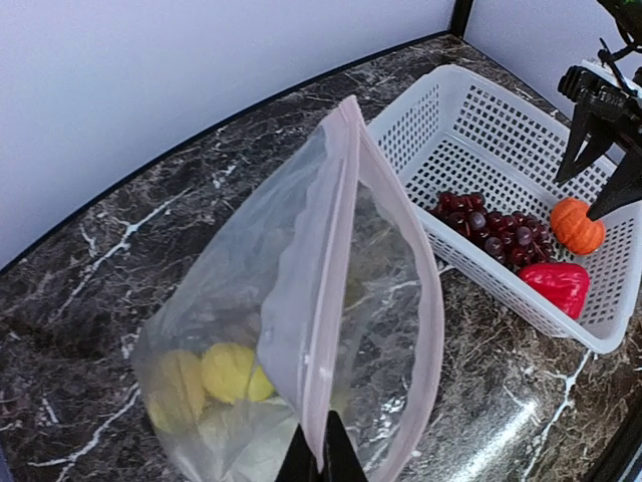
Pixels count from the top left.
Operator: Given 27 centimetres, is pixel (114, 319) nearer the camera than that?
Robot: no
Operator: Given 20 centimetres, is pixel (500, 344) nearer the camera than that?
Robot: no
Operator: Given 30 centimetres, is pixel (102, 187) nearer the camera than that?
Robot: no
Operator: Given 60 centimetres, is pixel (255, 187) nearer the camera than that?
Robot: yes
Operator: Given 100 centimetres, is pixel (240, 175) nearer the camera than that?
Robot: yes
